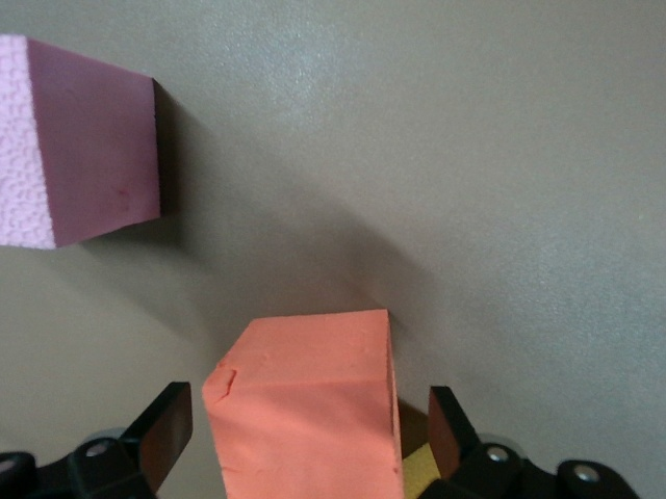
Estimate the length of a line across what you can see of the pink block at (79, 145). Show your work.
Actual span: about 6.0 cm
Edge pixels: (79, 55), (79, 240)
Span in the image = 240 - 55 = 185 px
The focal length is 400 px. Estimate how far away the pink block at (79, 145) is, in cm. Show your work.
Depth = focal length * actual span / span in the image = 400 * 6.0 / 185 = 13.0 cm
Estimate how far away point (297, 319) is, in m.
0.180
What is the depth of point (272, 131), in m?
0.168
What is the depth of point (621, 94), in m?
0.149
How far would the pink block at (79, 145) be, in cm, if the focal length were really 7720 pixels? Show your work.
Depth = focal length * actual span / span in the image = 7720 * 6.0 / 185 = 250.4 cm
